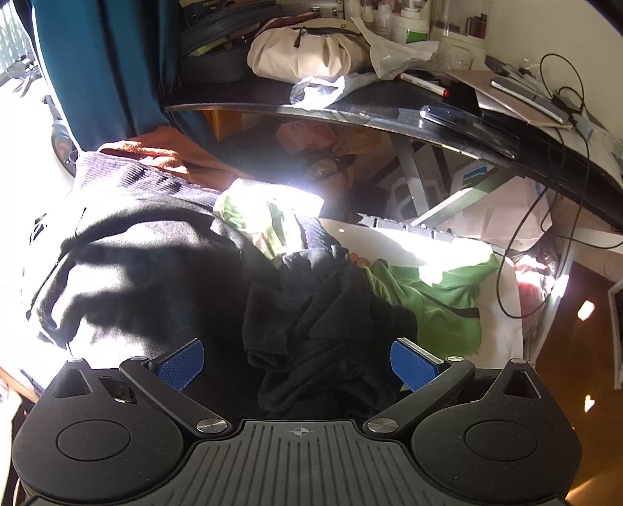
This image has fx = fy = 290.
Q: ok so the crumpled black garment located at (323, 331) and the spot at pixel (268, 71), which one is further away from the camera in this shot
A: The spot at pixel (268, 71).
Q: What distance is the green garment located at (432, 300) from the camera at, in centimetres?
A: 40.9 cm.
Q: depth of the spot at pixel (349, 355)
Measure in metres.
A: 0.271 m.
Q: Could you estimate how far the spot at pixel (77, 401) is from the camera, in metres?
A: 0.053 m.
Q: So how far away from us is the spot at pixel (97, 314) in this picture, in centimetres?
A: 29.4 cm.
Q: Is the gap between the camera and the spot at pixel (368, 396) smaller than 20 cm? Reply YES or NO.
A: NO.
